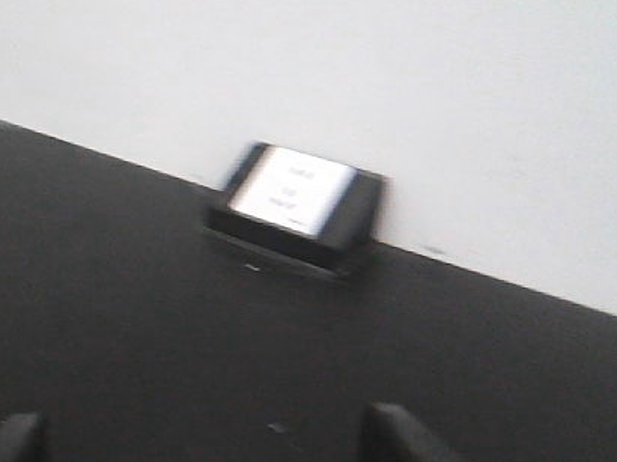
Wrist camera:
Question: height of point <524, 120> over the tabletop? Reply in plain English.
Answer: It's 0.147 m up.

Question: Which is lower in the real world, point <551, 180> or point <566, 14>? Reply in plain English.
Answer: Point <551, 180> is lower.

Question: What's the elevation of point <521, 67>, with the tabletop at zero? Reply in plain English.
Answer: It's 0.188 m up.

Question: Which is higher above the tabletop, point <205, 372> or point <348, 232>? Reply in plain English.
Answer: It's point <348, 232>.

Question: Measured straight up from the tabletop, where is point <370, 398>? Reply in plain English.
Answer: Its height is 0.000 m.

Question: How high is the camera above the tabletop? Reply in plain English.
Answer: It's 0.326 m up.

